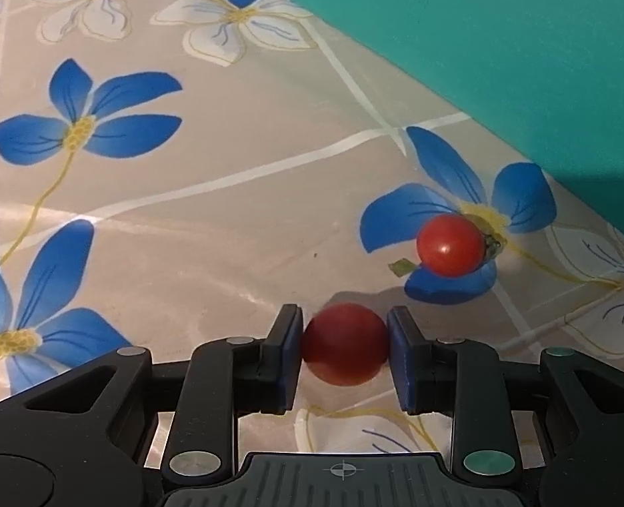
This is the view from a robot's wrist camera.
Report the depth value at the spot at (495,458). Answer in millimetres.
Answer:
~62 millimetres
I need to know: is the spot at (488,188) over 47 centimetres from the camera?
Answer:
Nope
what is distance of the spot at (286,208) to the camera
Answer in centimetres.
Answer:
~21.7 centimetres
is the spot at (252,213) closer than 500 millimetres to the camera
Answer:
Yep
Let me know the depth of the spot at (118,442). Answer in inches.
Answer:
~2.9 inches
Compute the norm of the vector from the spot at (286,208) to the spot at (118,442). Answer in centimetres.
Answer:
~15.4 centimetres
